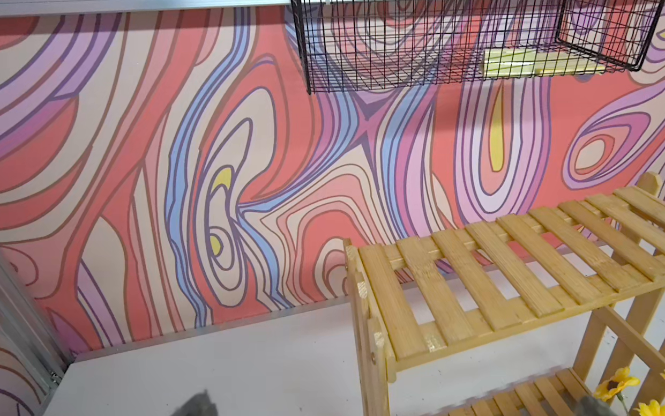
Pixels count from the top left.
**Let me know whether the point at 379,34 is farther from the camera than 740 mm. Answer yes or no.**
no

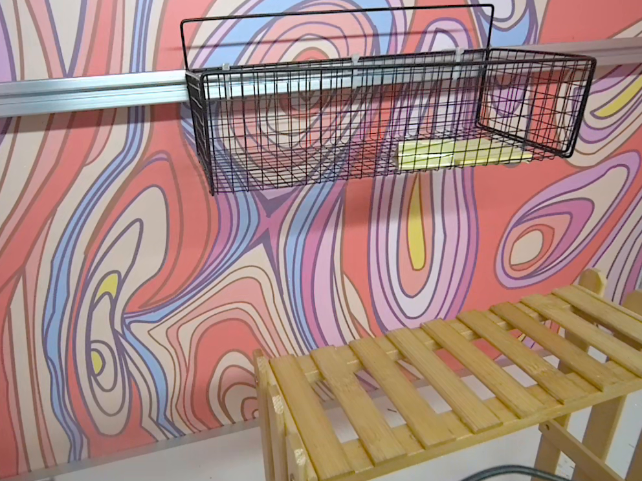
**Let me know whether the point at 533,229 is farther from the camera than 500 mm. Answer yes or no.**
yes

